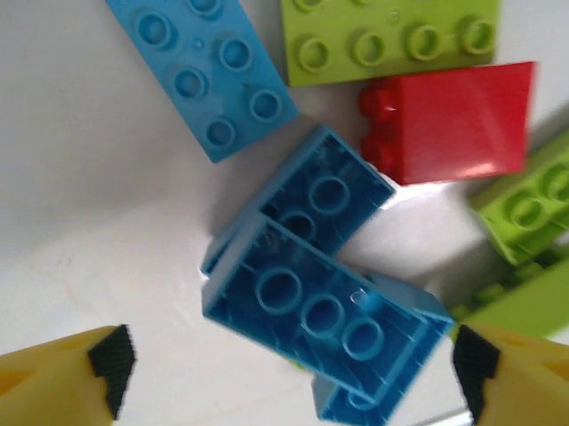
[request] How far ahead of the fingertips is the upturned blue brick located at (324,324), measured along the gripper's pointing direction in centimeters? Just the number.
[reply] 1.1
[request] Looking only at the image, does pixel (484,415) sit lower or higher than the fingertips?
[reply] lower
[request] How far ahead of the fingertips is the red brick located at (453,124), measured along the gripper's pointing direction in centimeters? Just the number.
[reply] 3.2
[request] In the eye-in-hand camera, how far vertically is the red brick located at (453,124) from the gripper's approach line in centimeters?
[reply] up by 5.1
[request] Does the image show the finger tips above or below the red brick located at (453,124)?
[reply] below
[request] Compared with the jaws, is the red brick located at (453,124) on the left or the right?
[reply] right
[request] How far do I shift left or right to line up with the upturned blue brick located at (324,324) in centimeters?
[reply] right by 1.0
